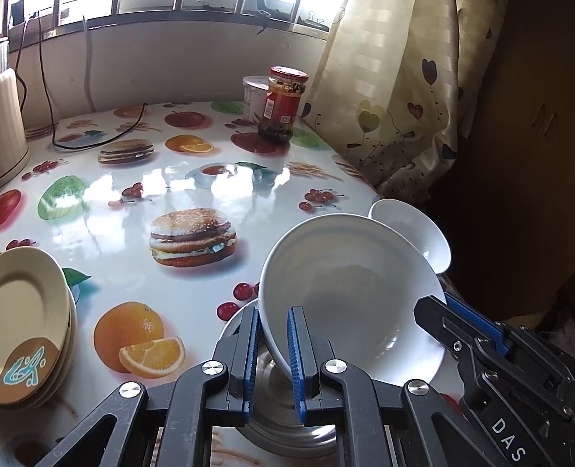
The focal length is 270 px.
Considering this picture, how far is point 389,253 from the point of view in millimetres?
165

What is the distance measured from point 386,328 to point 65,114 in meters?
0.706

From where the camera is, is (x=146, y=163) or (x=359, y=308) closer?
(x=359, y=308)

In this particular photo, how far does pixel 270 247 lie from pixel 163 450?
255 millimetres

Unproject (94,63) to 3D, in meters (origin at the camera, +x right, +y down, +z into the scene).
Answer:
(-0.405, -0.377, 0.377)

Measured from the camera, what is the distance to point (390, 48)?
1.465ft

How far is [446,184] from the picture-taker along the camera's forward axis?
35.13 inches

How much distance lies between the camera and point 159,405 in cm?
5.8

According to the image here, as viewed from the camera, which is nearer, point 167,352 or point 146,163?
point 167,352

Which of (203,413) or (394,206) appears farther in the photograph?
(394,206)

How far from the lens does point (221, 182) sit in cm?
35.2

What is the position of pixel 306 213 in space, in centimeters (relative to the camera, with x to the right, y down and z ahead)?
(2.5, -2.7, 35.0)

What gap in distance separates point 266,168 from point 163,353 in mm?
303

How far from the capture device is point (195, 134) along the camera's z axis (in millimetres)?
436

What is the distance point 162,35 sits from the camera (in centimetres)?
41.5

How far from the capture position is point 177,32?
0.425m

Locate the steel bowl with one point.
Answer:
[292,428]

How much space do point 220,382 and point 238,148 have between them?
40.7cm
